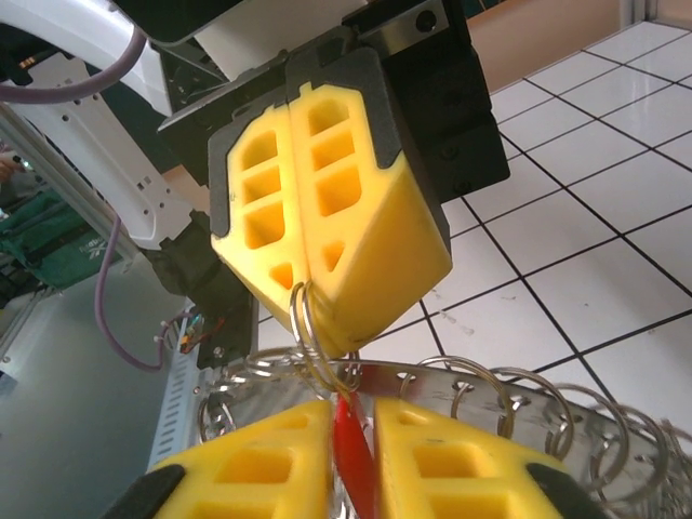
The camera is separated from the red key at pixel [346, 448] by 83 mm.
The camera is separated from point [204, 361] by 520 mm.
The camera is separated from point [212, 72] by 223 mm.
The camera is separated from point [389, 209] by 86 mm.
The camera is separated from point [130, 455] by 469 mm.
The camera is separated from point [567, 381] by 331 mm.
